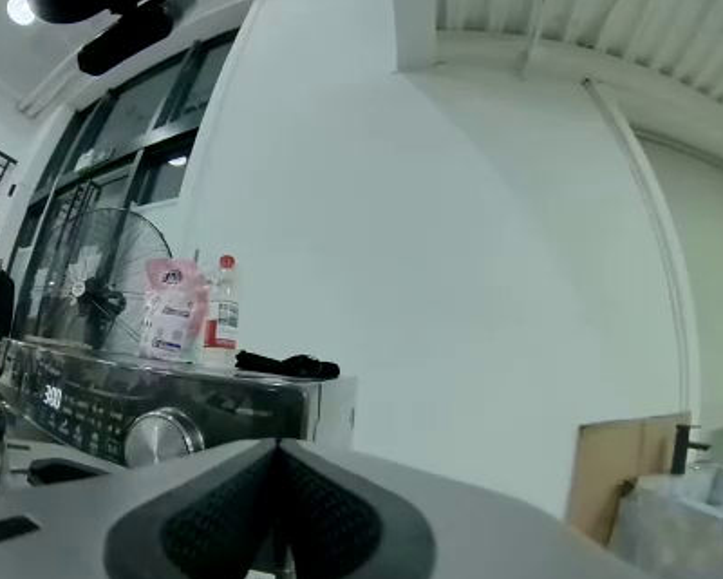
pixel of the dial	<161, 435>
